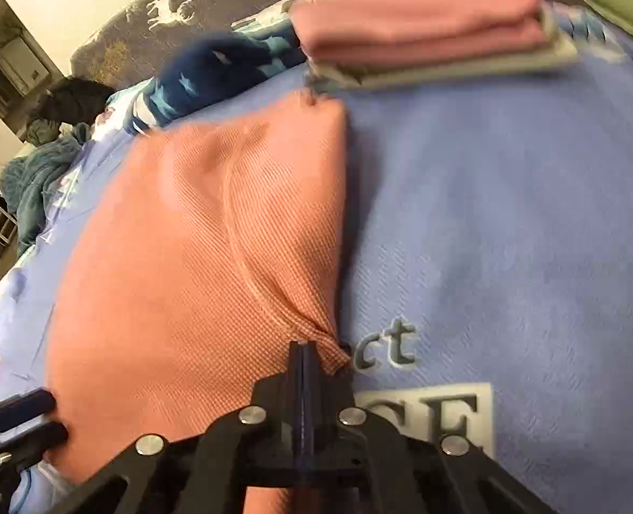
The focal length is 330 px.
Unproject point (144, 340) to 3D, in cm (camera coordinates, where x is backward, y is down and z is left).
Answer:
(-13.4, 3.9, 8.0)

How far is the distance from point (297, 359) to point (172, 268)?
86mm

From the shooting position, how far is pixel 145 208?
0.627 feet

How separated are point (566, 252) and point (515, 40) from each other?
167 mm

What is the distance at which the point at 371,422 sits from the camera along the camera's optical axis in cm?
7.7

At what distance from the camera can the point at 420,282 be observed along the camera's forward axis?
4.86 inches

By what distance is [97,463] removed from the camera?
11.5 cm

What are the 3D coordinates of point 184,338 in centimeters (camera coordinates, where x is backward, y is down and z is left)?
(-12.9, 3.5, 5.6)

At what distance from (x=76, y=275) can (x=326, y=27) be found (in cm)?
24.2

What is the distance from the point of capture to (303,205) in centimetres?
14.7

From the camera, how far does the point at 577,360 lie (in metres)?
0.084

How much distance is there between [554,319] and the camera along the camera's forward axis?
0.314 feet

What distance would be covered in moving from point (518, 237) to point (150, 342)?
0.168m

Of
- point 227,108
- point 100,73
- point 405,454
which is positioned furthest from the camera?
point 100,73

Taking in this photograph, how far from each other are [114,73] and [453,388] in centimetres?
153.6

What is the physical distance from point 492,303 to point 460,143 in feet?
0.321

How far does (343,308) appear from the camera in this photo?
5.12 inches

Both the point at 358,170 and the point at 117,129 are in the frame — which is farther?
the point at 117,129

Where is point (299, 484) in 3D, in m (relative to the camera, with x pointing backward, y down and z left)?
(-0.066, 0.055, 0.004)

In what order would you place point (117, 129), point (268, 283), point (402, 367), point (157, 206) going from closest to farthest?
point (402, 367) < point (268, 283) < point (157, 206) < point (117, 129)

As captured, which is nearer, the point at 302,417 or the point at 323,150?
the point at 302,417

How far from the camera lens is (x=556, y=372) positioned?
0.085 meters

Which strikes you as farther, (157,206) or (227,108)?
(227,108)
